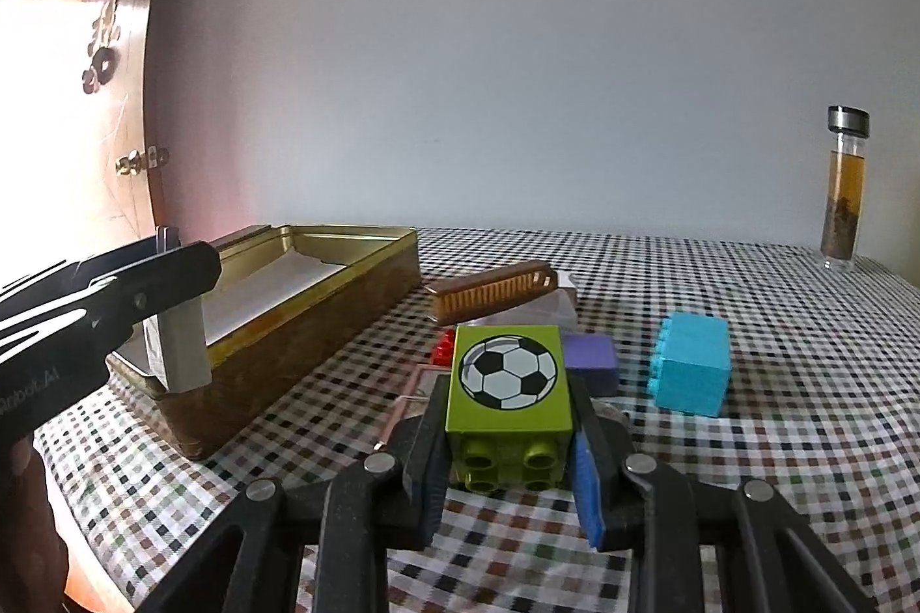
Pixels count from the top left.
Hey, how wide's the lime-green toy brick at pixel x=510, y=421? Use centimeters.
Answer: 3.1
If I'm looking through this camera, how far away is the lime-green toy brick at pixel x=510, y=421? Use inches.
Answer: 3.6
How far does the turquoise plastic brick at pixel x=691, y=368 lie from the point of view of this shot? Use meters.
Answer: 0.183
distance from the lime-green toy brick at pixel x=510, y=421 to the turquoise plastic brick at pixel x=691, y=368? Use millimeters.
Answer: 129
